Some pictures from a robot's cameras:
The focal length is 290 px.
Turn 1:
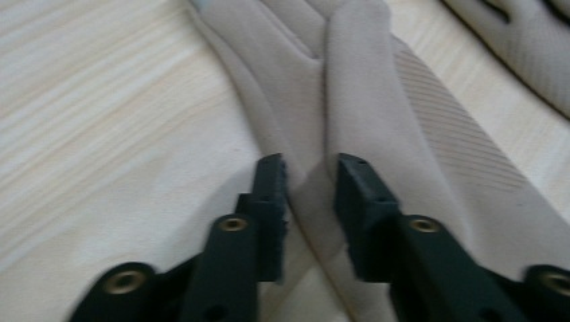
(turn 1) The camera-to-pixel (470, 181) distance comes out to 106 mm.
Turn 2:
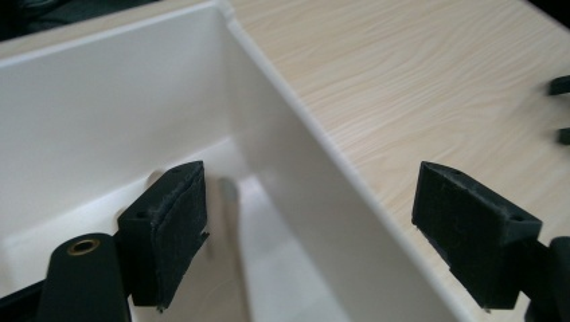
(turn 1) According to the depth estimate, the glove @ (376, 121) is 112 mm from the camera.
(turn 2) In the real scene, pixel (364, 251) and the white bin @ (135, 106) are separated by 192 mm, point to point.
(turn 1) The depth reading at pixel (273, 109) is 113 mm.
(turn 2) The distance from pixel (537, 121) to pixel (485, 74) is 87 mm.
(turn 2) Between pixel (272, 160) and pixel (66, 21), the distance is 341 mm.
